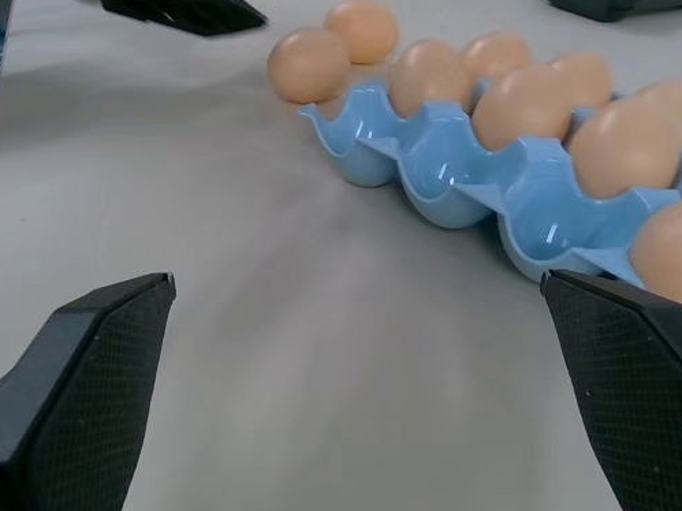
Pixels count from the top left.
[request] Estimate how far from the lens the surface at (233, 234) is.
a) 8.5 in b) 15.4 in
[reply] a
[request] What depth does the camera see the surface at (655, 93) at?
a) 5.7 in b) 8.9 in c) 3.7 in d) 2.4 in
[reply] b
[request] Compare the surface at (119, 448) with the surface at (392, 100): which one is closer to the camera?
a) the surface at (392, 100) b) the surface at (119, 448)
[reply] b
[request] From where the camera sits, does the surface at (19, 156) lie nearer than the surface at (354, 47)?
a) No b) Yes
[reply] b
